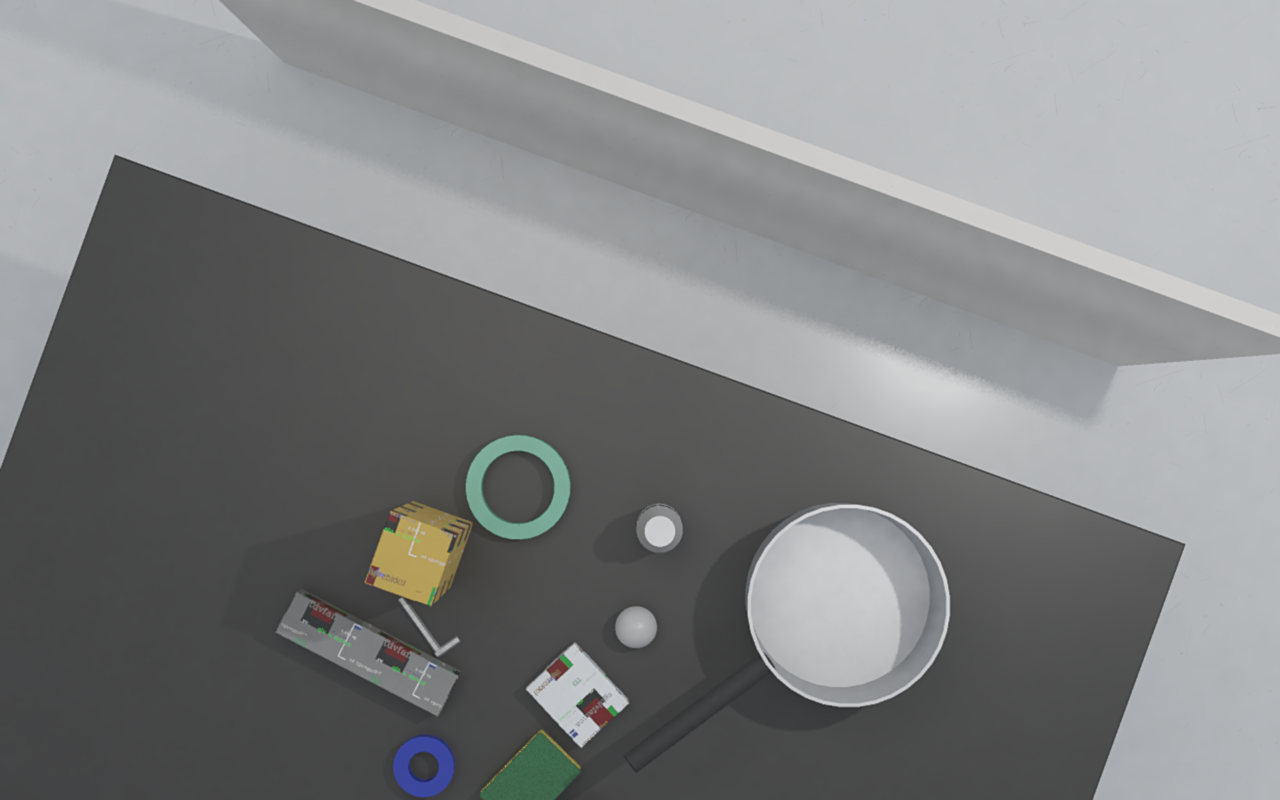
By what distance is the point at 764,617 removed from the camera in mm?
2394

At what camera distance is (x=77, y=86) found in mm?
3136

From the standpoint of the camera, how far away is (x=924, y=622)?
2.394 meters

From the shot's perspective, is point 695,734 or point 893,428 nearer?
point 695,734

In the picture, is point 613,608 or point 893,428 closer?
point 613,608

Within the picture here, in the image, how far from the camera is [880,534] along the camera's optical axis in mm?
2394

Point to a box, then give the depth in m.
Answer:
[418, 552], 2.176 m

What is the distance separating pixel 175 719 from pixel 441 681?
28.6 centimetres

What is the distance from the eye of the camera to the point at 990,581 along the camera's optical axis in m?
2.398

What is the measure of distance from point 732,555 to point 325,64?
0.946 m

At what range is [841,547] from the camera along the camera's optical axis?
7.855 ft

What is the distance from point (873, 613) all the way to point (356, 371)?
59.2cm

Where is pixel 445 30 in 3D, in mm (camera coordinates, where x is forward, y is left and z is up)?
(2211, 186, 354)

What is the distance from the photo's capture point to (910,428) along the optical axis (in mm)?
3135

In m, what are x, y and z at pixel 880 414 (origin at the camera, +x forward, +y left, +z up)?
(3.135, -0.326, -0.020)

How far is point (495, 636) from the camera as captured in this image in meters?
2.398

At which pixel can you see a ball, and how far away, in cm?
[636,627], 235.5 cm

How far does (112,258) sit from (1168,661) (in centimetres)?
154.7
